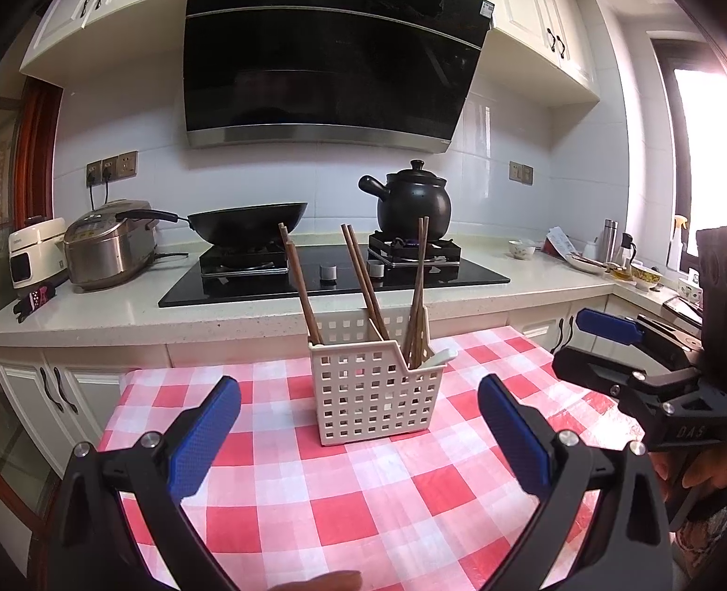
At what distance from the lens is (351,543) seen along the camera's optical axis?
7.62 inches

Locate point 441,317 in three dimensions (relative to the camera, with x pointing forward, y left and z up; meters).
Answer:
(0.538, -0.150, -0.042)

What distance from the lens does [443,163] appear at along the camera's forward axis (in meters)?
1.060

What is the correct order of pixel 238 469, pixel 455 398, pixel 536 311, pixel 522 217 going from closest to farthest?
pixel 238 469
pixel 455 398
pixel 536 311
pixel 522 217

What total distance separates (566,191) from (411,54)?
3.397 ft

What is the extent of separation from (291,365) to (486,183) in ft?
3.717

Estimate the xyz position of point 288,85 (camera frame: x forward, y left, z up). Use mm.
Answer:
(650, 215, 606)

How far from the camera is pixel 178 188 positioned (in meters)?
0.801

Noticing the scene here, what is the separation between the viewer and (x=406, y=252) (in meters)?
0.728

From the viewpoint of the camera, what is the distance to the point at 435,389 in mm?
314

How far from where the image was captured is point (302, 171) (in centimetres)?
92.1

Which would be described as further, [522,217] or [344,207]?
[522,217]

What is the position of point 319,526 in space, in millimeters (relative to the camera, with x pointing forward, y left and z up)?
(210, 42, -222)

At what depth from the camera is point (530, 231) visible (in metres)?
1.302

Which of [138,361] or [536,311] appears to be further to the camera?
[536,311]

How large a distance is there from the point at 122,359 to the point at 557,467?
2.029 ft

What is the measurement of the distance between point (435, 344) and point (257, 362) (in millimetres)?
339

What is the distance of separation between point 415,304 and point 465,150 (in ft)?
3.343

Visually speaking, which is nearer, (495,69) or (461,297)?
(461,297)

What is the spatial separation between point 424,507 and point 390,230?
65.5 centimetres

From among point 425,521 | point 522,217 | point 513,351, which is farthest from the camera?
point 522,217

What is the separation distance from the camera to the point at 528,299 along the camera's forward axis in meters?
0.605

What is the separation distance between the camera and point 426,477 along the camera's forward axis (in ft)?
0.886
